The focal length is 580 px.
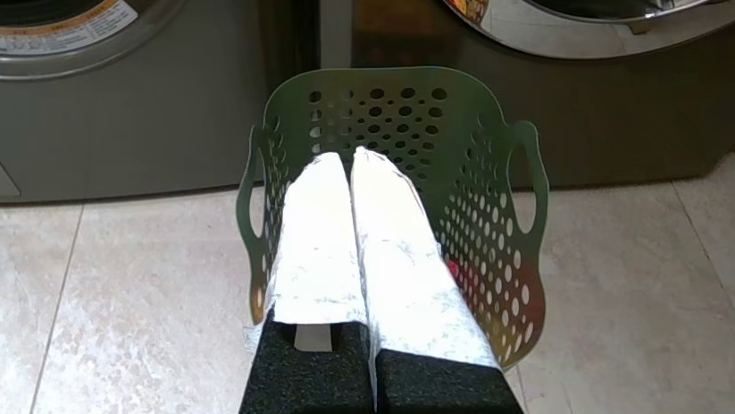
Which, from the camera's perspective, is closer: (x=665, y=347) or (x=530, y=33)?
(x=530, y=33)

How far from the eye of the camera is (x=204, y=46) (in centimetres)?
75.3

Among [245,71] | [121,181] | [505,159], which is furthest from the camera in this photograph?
[121,181]

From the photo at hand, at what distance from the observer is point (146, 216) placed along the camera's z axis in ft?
3.152

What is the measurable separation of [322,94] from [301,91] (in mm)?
31

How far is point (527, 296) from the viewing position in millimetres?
602

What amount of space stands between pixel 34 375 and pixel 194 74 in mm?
492

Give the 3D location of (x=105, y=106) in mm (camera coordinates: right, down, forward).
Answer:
(-378, -145, 798)

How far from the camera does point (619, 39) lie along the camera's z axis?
29.67 inches

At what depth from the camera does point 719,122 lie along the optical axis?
0.931 meters

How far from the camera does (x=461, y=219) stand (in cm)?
82.3

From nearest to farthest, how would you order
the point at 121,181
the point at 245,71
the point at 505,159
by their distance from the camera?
the point at 505,159 < the point at 245,71 < the point at 121,181

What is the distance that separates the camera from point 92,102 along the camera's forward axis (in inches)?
31.01

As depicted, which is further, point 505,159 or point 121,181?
point 121,181

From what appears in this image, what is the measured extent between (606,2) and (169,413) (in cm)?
77.7

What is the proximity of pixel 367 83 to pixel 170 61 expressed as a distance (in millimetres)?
270

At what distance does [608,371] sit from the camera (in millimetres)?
856

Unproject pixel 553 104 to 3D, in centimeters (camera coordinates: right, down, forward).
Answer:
(26.2, -14.8, 85.8)

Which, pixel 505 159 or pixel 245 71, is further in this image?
pixel 245 71

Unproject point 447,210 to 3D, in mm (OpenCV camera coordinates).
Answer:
(118, 4, 890)

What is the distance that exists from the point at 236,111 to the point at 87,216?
34.1 cm

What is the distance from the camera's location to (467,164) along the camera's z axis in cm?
80.0

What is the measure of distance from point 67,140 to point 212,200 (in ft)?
0.844
